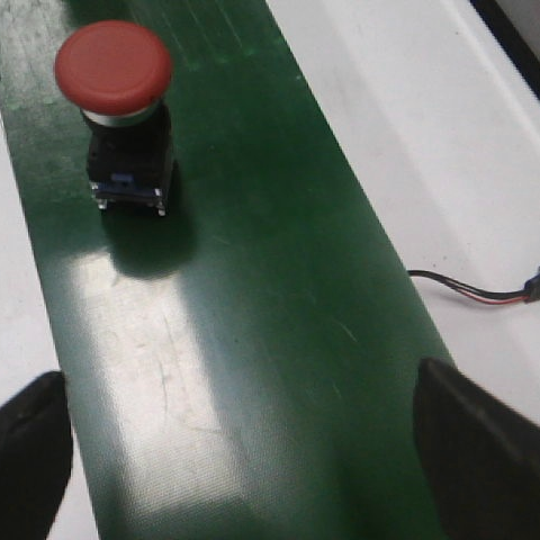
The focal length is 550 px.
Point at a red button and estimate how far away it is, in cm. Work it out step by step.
Location: (113, 66)
Edges: (54, 68), (171, 68)
Apparent span = 171 - 54 = 117 px
Physical span ≈ 3.8 cm
Depth = focal length × physical span / apparent span = 550 × 3.8 / 117 = 17.9 cm
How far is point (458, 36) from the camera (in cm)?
39.1
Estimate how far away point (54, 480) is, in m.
0.102
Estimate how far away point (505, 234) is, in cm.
32.6
